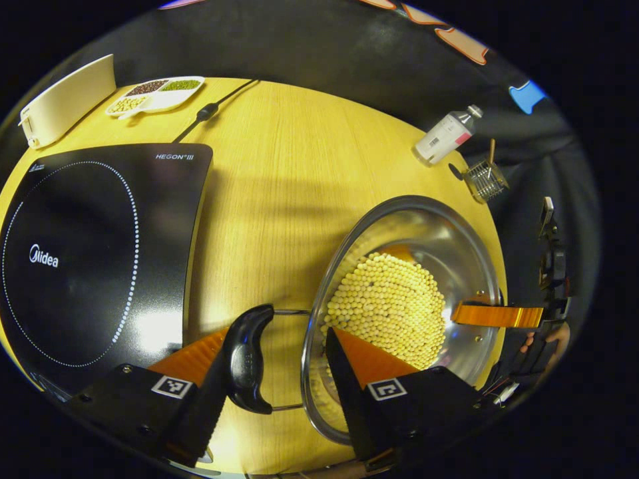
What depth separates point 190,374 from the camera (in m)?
0.066

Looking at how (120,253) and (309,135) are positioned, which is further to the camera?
(309,135)

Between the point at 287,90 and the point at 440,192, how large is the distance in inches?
14.16

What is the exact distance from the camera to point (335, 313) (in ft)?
0.591

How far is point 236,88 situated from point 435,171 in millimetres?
423

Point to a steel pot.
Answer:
(458, 246)

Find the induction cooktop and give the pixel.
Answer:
(91, 253)

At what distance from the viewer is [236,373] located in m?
0.086

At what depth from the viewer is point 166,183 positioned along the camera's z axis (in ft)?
0.403

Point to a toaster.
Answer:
(65, 100)

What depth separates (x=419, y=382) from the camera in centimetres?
6.5

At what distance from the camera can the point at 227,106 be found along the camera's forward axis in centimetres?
24.4

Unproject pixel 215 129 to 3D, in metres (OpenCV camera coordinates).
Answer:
(-0.128, -0.167, 0.220)

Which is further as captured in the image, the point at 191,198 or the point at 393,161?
the point at 393,161

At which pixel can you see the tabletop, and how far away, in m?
(271, 199), 0.208 m

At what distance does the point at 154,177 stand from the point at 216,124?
0.164m

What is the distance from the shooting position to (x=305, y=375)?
0.097m

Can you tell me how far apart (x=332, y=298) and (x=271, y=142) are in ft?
0.725

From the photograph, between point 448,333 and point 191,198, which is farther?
point 448,333

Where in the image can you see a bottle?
(448, 133)

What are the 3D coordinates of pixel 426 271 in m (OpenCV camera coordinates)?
(0.131, 0.043, 0.232)

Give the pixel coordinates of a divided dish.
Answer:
(154,96)

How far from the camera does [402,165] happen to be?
0.341m
